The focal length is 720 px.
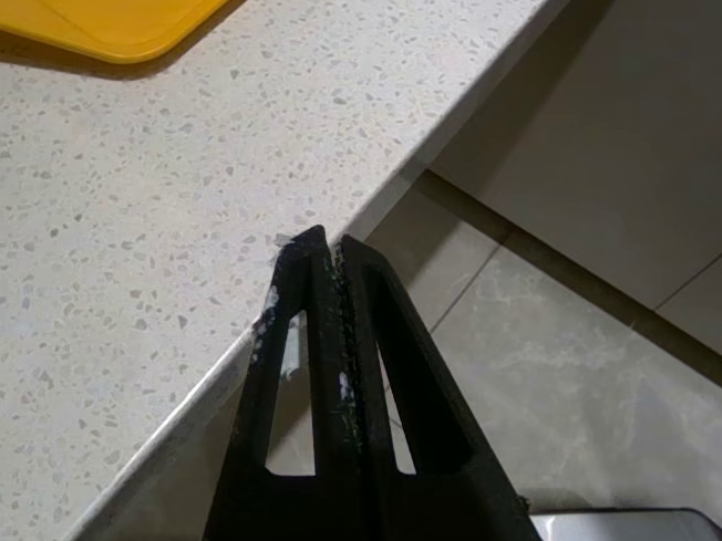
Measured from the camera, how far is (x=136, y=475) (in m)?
0.24

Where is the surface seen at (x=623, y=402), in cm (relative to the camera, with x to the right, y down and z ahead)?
(39.5, 20.0, 115.9)

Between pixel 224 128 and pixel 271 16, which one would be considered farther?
pixel 271 16

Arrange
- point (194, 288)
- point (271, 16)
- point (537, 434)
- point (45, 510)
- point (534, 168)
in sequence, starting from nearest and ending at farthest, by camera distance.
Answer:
point (45, 510) → point (194, 288) → point (271, 16) → point (534, 168) → point (537, 434)

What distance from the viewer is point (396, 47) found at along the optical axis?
1.059 ft

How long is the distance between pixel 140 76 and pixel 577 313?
40.30 inches

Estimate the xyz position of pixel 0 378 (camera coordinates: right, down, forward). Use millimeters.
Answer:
(-128, 38, 241)

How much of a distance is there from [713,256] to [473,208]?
1.349ft

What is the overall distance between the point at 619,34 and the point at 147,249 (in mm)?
673

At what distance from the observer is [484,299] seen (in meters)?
1.21

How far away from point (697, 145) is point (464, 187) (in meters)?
0.39

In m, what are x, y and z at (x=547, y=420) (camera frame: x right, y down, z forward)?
(0.276, 0.227, 1.135)

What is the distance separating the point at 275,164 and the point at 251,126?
21 mm

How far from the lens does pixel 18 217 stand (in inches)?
10.59

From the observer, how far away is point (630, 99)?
0.85 metres

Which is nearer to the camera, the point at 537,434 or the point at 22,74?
the point at 22,74

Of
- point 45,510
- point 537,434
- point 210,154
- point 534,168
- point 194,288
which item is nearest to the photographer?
point 45,510

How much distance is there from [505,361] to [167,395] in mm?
972

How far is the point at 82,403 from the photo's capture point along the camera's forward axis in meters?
0.24

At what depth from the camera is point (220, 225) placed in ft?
0.91

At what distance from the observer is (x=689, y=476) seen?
1.12 m

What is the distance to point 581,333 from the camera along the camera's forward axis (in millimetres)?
1202
